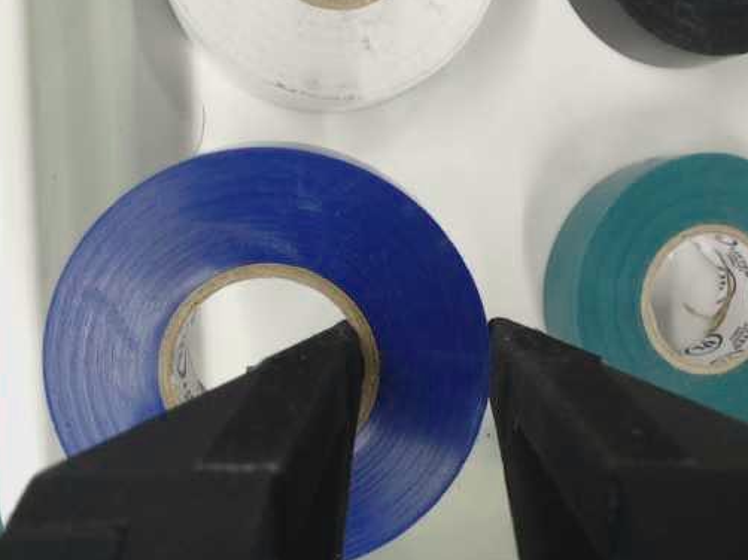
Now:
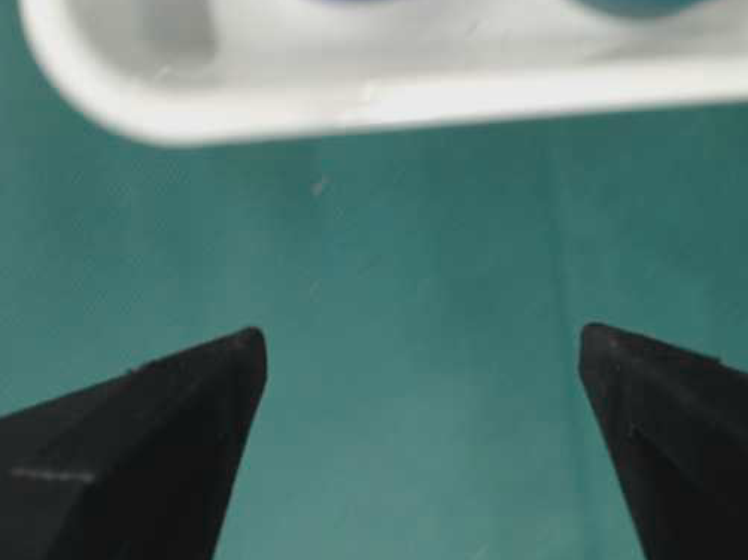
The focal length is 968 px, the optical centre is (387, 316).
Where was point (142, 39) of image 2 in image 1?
hidden
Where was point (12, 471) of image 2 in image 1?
on the gripper
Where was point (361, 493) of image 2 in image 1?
out of view
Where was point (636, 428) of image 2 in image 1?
on the gripper
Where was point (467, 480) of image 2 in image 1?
out of view
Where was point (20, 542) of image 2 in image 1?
on the gripper
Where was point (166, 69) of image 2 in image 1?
hidden
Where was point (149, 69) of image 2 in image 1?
hidden
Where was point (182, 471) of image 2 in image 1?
on the gripper
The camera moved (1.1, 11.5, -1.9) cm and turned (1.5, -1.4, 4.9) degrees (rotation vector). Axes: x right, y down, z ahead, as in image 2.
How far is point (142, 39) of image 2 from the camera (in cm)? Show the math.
In image 1: hidden, so can't triangulate
Depth by eye ≈ 24.2 cm
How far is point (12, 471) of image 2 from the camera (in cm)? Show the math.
In image 1: it moves with the camera, so can't triangulate
Depth by eye ≈ 8.9 cm
